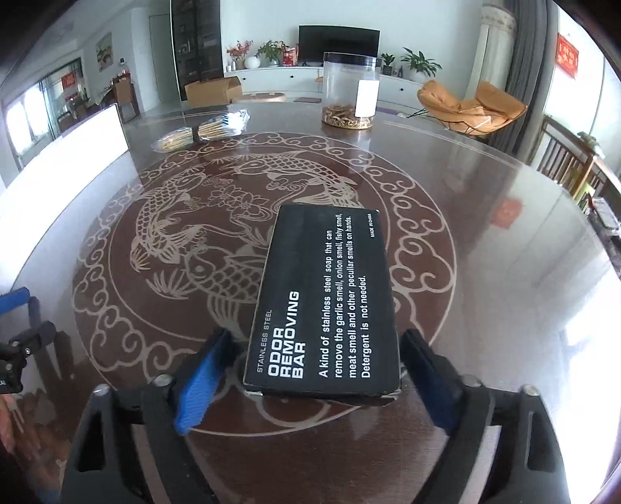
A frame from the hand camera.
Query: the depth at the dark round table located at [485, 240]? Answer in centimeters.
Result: 17.7 centimeters or so.
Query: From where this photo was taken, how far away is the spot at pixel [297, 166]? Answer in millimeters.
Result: The depth is 232 millimeters.
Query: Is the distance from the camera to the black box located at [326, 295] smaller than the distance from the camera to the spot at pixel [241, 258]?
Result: yes
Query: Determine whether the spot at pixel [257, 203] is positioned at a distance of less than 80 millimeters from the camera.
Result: no
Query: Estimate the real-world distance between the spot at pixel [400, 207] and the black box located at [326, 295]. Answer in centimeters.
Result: The distance is about 12.9 centimeters.
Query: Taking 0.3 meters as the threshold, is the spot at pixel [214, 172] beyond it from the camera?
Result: no
